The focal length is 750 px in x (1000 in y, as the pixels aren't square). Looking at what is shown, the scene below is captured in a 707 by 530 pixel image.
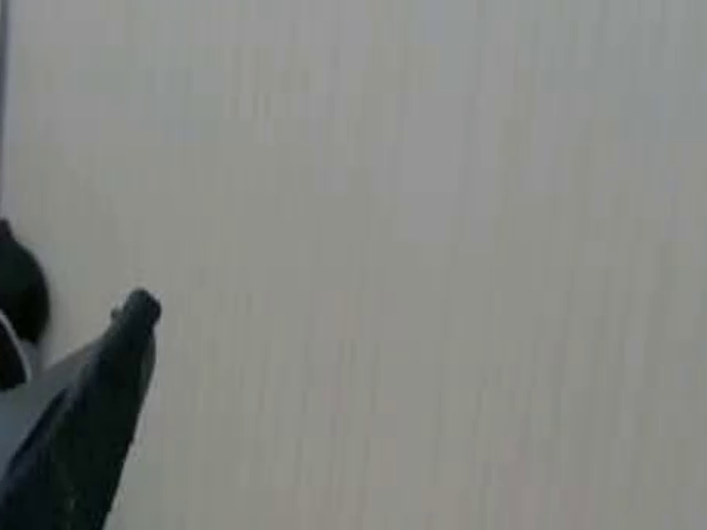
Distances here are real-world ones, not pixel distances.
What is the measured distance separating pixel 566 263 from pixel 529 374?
0.106 meters

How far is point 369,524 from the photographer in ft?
3.117

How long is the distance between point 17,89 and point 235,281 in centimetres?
43.3

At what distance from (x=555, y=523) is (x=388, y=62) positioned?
1.521 feet

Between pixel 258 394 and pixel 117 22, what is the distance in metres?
0.444

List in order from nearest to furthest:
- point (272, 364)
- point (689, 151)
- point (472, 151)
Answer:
point (689, 151)
point (472, 151)
point (272, 364)

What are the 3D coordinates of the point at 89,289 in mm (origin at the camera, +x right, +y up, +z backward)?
(-382, -29, -1137)

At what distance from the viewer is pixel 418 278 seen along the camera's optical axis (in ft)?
3.030

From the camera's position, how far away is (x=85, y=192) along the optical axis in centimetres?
113.9

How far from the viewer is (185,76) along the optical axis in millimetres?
1066

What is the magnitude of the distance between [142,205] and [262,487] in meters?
0.345

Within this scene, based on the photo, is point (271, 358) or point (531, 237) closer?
point (531, 237)

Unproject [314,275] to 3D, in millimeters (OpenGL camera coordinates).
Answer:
(-48, -12, -983)

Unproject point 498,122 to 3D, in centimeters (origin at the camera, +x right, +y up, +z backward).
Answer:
(17.1, 12.5, -88.2)

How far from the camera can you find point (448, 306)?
35.73 inches

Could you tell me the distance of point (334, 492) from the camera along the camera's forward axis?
0.971 m

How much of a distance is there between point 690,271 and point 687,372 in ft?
0.274

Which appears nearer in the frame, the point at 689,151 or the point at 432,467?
the point at 689,151

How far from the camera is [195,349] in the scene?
106.2 cm

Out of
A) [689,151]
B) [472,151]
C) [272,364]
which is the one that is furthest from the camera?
[272,364]

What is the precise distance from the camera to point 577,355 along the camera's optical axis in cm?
84.2

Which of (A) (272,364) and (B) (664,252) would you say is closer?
(B) (664,252)

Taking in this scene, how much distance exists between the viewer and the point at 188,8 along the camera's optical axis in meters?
1.063
